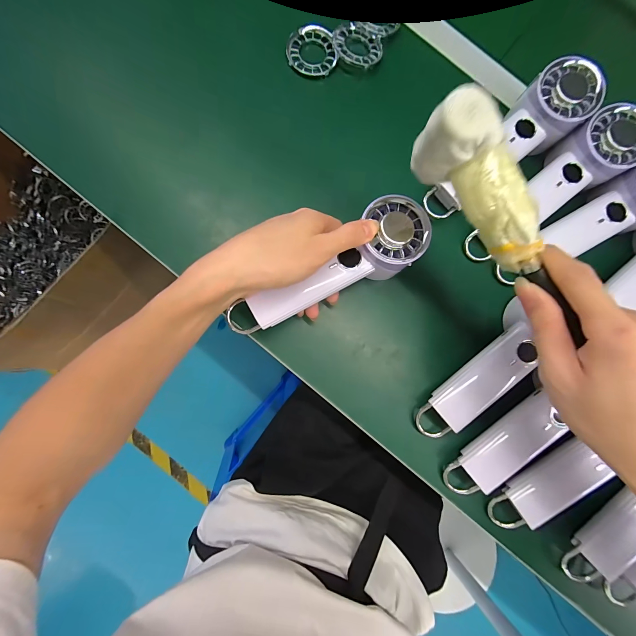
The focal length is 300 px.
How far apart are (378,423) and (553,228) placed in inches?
10.97

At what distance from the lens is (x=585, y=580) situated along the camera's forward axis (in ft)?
0.927

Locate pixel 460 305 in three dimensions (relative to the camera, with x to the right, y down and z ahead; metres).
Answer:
(0.151, -0.013, 0.315)

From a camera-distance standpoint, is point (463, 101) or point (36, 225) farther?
point (36, 225)

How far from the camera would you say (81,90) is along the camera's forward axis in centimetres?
43.7

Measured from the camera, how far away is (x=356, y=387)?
1.063 ft

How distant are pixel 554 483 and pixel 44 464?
1.375ft

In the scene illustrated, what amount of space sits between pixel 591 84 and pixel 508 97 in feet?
0.249

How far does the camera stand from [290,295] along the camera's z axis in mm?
266

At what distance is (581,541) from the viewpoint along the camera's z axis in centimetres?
28.8

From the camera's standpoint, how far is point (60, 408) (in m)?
0.203

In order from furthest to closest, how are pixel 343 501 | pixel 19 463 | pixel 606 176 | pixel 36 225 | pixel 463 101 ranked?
pixel 36 225 > pixel 343 501 > pixel 606 176 > pixel 19 463 > pixel 463 101

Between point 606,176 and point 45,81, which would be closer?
point 606,176

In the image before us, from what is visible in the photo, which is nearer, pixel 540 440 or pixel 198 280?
pixel 198 280

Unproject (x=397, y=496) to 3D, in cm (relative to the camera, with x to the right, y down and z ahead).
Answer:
(10.1, 22.5, 37.6)

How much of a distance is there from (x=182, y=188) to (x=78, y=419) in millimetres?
557

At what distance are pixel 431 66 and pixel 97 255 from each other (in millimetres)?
642

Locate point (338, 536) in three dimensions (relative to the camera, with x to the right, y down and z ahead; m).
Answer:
(0.025, 0.257, 0.351)

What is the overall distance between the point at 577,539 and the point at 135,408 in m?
0.431

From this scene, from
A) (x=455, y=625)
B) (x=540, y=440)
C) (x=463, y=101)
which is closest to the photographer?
(x=463, y=101)

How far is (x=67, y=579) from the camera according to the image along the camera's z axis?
0.785 meters

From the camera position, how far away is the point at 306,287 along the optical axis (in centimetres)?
26.8

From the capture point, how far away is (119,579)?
83.1cm
